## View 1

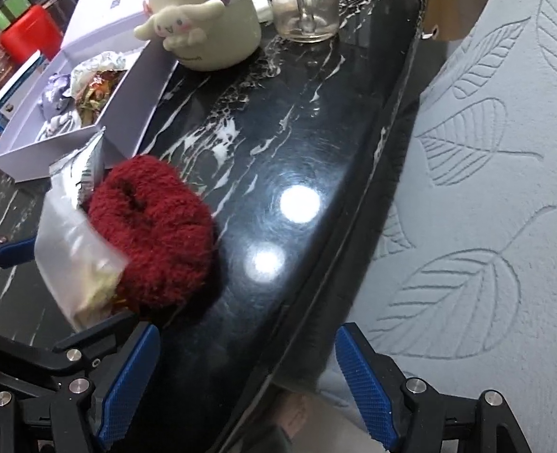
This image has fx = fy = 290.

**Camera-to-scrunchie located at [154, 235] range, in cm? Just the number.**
15.5

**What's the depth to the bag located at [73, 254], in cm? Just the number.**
14.0

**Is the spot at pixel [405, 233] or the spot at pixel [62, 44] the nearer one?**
spot at pixel [405, 233]

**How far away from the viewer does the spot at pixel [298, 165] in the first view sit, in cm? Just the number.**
21.3

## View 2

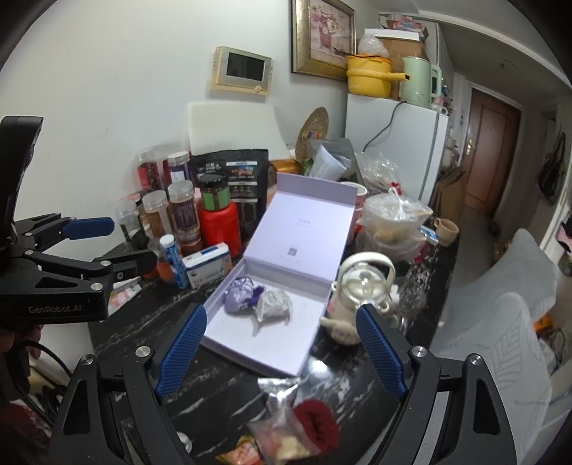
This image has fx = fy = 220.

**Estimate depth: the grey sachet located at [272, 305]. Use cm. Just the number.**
42.3

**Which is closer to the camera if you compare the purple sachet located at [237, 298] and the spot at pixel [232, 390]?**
spot at pixel [232, 390]

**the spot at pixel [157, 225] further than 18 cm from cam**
yes

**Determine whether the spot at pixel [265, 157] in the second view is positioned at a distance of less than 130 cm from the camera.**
yes

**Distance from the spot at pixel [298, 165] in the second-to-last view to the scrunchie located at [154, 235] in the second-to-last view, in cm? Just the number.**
11.4

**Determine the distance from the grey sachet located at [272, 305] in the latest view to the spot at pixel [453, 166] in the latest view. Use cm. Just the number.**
159.7

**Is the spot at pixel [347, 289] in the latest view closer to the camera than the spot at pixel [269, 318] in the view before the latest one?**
no

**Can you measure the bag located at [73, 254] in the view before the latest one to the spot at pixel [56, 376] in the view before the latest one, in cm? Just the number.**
8.0

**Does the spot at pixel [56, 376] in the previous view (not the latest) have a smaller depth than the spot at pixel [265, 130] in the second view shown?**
yes

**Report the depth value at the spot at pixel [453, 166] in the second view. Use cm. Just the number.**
115.1

